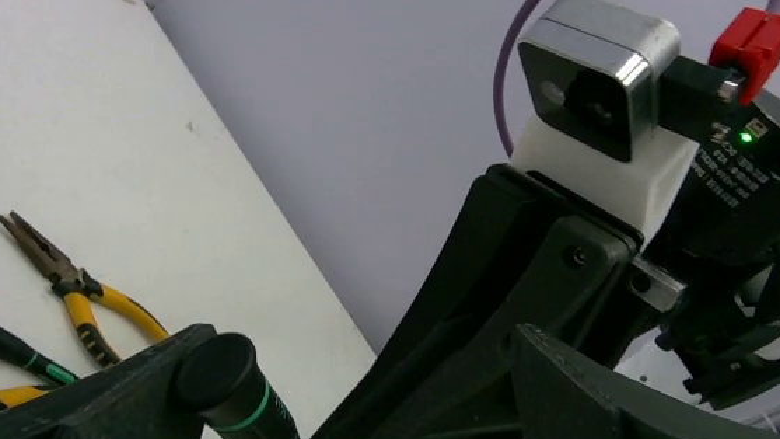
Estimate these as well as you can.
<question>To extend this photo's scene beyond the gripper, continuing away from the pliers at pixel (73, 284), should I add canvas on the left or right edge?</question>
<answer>right</answer>
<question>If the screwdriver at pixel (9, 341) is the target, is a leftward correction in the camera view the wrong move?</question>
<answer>no</answer>
